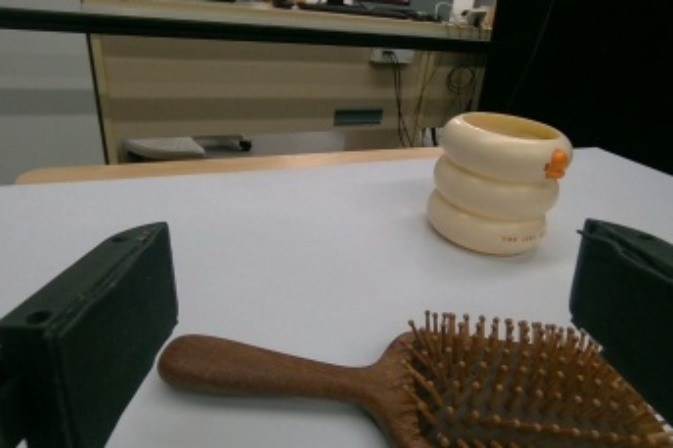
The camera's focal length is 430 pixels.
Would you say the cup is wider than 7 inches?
No.

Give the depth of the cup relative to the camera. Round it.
13 inches.

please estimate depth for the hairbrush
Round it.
8 inches.

